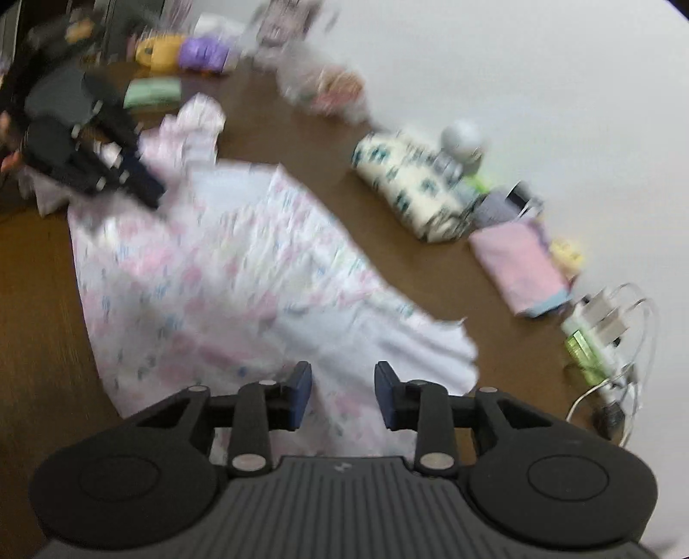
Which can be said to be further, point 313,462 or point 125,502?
point 313,462

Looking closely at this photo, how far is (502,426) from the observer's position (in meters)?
0.067

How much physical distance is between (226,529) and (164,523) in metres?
0.011

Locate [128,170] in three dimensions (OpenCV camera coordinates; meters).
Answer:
(-0.180, -0.104, 0.199)

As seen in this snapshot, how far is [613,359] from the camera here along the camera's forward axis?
39.9cm

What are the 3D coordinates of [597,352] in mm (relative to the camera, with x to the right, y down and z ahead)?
(408, 89, 409)

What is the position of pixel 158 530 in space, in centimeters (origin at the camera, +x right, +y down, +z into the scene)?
(-3.0, 3.7, 3.4)

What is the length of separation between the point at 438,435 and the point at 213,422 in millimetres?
63

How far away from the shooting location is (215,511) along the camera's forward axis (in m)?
0.042

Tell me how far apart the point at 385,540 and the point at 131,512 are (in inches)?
1.68

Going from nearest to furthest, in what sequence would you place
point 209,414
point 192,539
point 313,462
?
point 192,539 < point 313,462 < point 209,414

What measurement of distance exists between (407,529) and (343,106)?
2.461 ft

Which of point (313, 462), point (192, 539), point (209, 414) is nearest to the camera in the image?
point (192, 539)

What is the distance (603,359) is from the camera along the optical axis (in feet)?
1.320

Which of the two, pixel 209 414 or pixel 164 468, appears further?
pixel 209 414

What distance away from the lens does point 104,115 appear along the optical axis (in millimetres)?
167

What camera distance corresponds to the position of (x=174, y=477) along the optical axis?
0.155 feet

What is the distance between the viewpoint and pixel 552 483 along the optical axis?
0.146ft

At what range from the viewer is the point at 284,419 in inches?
3.57

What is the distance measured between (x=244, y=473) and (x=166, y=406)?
39 mm

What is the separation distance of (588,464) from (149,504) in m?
0.085

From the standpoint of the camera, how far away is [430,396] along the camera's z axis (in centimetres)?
8.8
